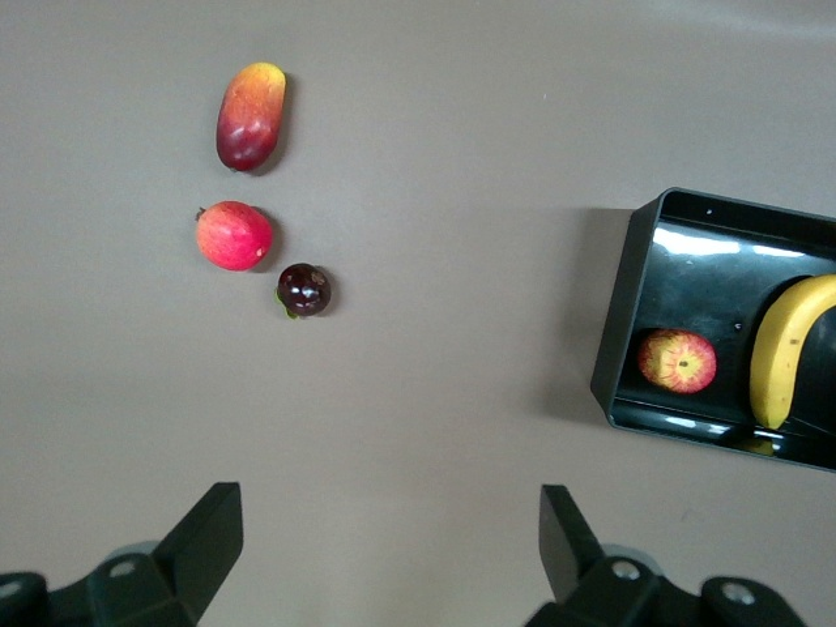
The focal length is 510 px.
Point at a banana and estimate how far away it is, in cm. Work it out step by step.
Pixel: (784, 346)
Endpoints: (755, 415), (814, 277)
Apparent size = sqrt((814 - 755)**2 + (415 - 277)**2) = 150 px
Physical size ~ 16.6 cm
Distance = focal length * physical size / apparent size = 510 * 16.6 / 150 = 56.4 cm
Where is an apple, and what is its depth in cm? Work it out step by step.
Pixel: (678, 362)
Endpoints: (676, 329), (676, 392)
Apparent size = 392 - 329 = 63 px
Physical size ~ 6.7 cm
Distance = focal length * physical size / apparent size = 510 * 6.7 / 63 = 54.2 cm
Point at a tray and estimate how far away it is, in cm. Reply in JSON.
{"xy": [625, 327], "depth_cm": 51.3}
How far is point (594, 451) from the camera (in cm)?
61.3
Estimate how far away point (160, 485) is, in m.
0.651
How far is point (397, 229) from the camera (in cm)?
59.5
